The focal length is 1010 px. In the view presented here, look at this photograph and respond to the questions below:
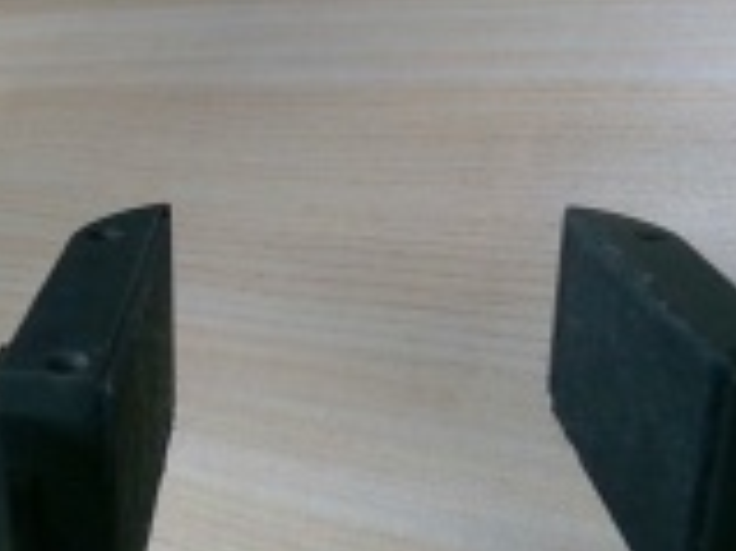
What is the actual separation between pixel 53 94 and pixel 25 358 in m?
0.178

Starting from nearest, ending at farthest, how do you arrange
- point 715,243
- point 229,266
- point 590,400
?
point 590,400 < point 715,243 < point 229,266

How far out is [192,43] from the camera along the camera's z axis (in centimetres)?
22.1

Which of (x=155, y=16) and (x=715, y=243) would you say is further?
(x=155, y=16)

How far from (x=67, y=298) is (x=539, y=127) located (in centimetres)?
11.3

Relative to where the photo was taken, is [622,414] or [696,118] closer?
[622,414]

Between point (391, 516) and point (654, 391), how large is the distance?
8.7cm

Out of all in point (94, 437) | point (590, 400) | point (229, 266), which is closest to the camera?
point (94, 437)

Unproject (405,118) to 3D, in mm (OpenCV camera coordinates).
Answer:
(7, -30, 189)

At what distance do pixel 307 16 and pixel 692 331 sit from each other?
0.148 metres

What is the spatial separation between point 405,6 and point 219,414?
0.285 ft

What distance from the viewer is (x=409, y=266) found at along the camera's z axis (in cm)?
17.8

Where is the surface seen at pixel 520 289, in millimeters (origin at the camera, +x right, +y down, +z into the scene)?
(24, 2, 167)

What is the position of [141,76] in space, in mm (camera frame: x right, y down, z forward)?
(-52, -45, 224)

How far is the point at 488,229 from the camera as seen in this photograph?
174 millimetres

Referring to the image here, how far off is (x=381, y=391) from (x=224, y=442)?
31mm

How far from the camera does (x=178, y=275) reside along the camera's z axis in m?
0.198

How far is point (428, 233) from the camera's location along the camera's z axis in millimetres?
179

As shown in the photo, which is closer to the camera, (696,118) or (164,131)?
(696,118)

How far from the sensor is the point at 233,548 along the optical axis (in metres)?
0.172

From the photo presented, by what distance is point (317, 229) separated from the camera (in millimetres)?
188

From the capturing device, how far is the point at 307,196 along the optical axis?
0.192 meters

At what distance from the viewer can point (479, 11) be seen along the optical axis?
0.626 feet
